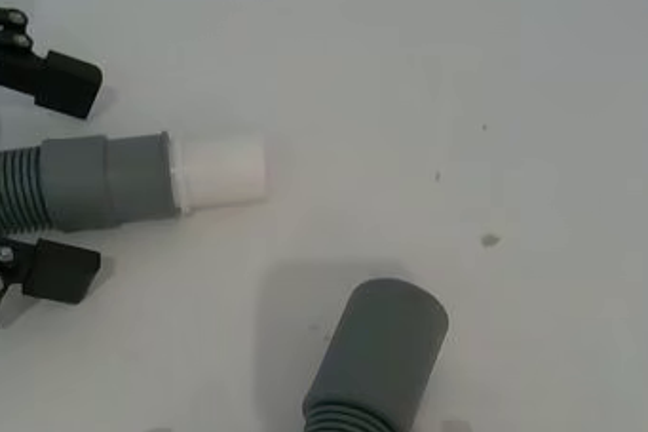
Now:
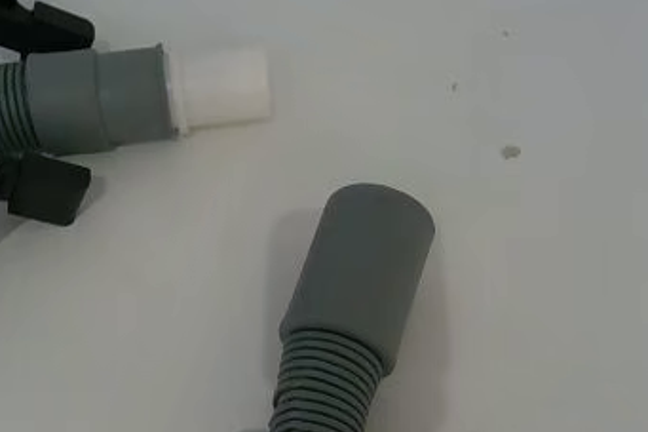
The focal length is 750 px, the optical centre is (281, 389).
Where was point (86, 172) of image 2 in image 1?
[96, 255]
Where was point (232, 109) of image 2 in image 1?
[232, 192]
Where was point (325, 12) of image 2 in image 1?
[319, 101]
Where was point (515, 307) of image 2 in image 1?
[494, 382]
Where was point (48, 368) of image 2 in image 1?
out of view
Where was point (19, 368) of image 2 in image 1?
out of view
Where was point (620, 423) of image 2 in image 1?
out of view
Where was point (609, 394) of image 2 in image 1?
out of view
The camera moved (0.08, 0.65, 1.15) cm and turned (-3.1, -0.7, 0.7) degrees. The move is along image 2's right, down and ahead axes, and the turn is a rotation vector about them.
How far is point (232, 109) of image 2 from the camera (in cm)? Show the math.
In image 1: (232, 192)
Lens distortion: small
Corrected for the turn = (232, 192) rotated by (3.1, 0.7, -0.7) degrees = (238, 149)
Parallax in y = 149 - 109 = 40 px
Pixels from centre = 149 - 389 = -240 px
Depth = (focal length · move down - pixels from centre · move ahead) / parallax = (750 · 0.65 - (-240) · 1.15) / 40 = (487.5 - (-276)) / 40 = 763.5 / 40 = 19.1 cm
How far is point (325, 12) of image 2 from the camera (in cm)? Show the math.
In image 1: (319, 101)
Lens distortion: small
Corrected for the turn = (319, 101) rotated by (3.1, 0.7, -0.7) degrees = (325, 53)
Parallax in y = 53 - 12 = 41 px
Pixels from centre = 53 - 389 = -336 px
Depth = (focal length · move down - pixels from centre · move ahead) / parallax = (750 · 0.65 - (-336) · 1.15) / 41 = (487.5 - (-386.4)) / 41 = 873.9 / 41 = 21.3 cm
